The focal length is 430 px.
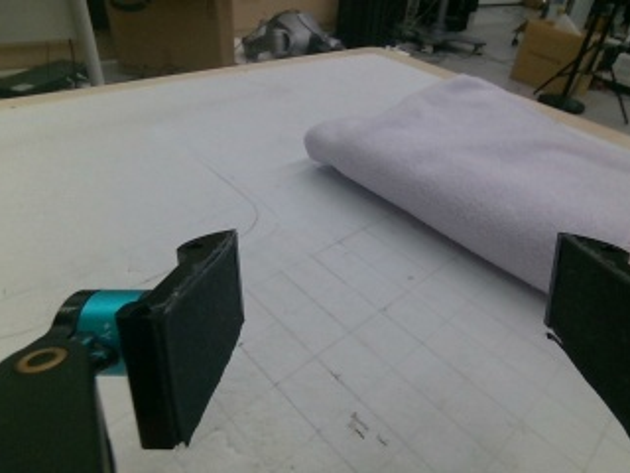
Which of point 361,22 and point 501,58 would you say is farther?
point 501,58

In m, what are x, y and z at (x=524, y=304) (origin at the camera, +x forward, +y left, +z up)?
(0.201, -0.103, -0.033)

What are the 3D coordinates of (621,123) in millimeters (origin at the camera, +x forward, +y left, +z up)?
(2206, -1693, 628)

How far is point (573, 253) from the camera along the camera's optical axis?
0.08 m

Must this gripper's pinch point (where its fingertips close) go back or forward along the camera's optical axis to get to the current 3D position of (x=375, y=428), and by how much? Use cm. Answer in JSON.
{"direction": "forward", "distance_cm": 3.6}

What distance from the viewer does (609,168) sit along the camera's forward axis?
25.0 centimetres

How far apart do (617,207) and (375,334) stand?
0.14 m

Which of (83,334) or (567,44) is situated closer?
(83,334)

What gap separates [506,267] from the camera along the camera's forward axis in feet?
0.68

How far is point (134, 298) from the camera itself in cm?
7.7

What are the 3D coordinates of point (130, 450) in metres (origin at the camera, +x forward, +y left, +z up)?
(0.139, 0.058, -0.067)

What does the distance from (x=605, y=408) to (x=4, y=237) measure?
0.28m

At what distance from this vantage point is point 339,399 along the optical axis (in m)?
0.16

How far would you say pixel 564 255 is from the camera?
0.09 m

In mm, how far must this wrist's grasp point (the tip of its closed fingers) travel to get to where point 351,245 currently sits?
118

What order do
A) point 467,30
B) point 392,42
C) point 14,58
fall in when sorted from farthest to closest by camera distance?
1. point 467,30
2. point 392,42
3. point 14,58

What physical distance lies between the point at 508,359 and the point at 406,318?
0.152ft

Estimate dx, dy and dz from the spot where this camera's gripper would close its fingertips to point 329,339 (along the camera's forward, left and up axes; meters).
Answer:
(0.067, 0.013, -0.036)

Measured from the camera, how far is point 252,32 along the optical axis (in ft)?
8.27

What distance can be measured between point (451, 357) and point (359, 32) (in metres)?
2.90

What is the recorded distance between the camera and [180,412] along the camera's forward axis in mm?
69

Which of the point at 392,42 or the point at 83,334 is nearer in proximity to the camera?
the point at 83,334

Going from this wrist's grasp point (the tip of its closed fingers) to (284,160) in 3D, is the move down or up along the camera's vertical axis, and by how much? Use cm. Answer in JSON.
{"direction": "up", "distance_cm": 6.0}

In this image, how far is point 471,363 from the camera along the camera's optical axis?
0.17 meters

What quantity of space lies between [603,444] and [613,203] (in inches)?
4.62

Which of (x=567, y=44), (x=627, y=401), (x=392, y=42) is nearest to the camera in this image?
(x=627, y=401)

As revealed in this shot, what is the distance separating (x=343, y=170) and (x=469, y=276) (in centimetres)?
10.0
